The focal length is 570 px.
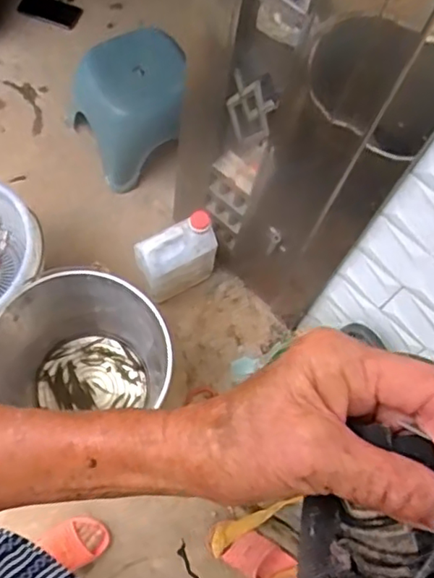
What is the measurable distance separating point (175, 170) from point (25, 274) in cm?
48.8

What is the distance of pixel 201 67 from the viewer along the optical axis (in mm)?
1225

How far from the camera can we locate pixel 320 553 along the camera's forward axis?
23.7 centimetres

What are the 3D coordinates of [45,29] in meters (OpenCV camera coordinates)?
(-0.476, -0.706, 1.592)

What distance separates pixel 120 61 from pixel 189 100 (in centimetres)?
17.9

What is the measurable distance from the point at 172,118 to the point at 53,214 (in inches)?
14.39

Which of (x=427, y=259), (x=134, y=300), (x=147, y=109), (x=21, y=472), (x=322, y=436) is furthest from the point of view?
(x=147, y=109)

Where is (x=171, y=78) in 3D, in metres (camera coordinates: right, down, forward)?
(-0.106, -0.450, 1.286)

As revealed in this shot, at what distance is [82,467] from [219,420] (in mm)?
71

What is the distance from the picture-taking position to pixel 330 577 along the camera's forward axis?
0.231m

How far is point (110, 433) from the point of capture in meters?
0.240

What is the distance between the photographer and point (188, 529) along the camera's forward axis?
110.7 centimetres

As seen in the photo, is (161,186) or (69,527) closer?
(69,527)

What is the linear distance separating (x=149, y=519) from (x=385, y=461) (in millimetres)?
1016

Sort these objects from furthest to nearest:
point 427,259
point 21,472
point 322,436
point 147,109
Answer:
point 147,109
point 427,259
point 21,472
point 322,436

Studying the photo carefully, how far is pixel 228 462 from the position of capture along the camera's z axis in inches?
8.28

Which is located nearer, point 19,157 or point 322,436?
point 322,436

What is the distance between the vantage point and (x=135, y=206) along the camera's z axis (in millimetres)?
1393

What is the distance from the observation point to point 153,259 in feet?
3.743

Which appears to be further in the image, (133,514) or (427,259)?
(133,514)

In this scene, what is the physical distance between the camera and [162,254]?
114.5 centimetres

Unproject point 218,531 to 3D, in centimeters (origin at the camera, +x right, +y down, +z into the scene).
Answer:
(0.0, 48.3, 110.1)

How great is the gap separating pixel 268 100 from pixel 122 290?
0.392 meters
